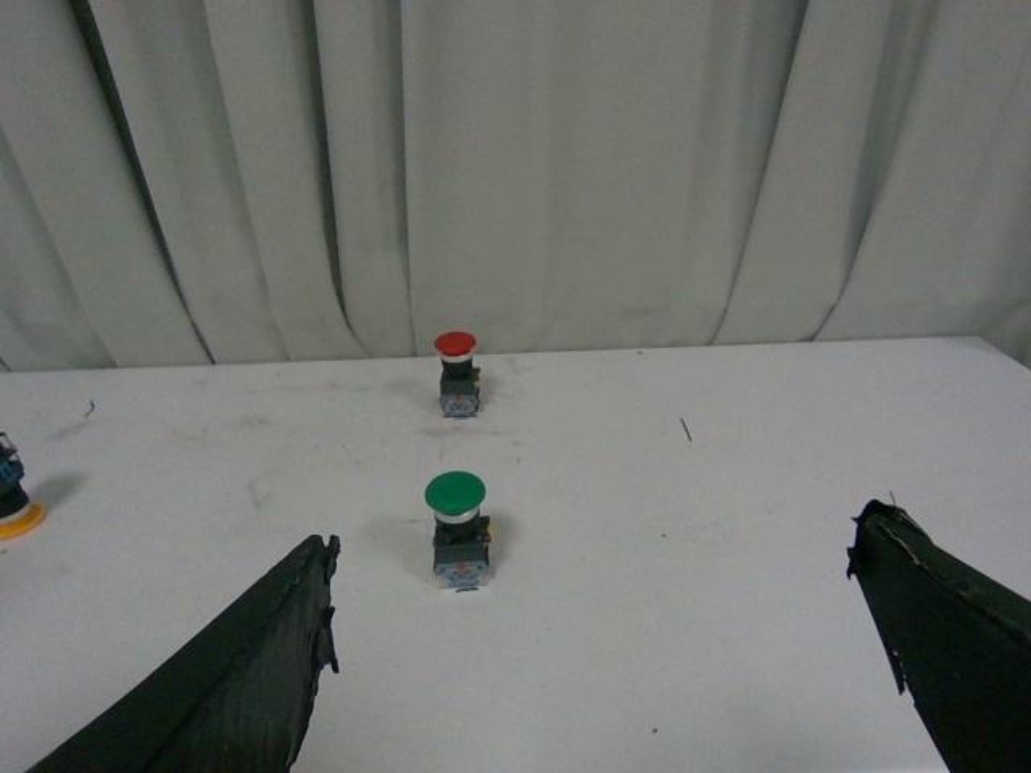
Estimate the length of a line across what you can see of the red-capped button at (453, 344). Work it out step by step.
True size: about 3.6 cm
Edge pixels: (435, 347), (475, 341)
Size in pixels = sqrt((475 - 435)^2 + (347 - 341)^2) = 40 px
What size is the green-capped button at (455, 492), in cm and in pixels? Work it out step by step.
True size: about 3.7 cm
Edge pixels: (426, 492), (485, 492)
Size in pixels = 485 - 426 = 59 px
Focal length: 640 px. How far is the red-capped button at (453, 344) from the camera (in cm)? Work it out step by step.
Depth = focal length * true size / size in pixels = 640 * 3.6 / 40 = 57.6 cm
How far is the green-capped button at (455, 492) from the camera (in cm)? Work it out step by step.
Depth = focal length * true size / size in pixels = 640 * 3.7 / 59 = 40.1 cm
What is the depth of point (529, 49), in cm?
53.5
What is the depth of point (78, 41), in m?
0.528
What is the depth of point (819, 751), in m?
0.331
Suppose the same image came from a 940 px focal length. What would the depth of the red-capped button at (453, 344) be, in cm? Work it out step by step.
Depth = focal length * true size / size in pixels = 940 * 3.6 / 40 = 84.6 cm
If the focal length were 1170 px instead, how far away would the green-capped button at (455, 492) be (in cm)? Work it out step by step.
Depth = focal length * true size / size in pixels = 1170 * 3.7 / 59 = 73.4 cm
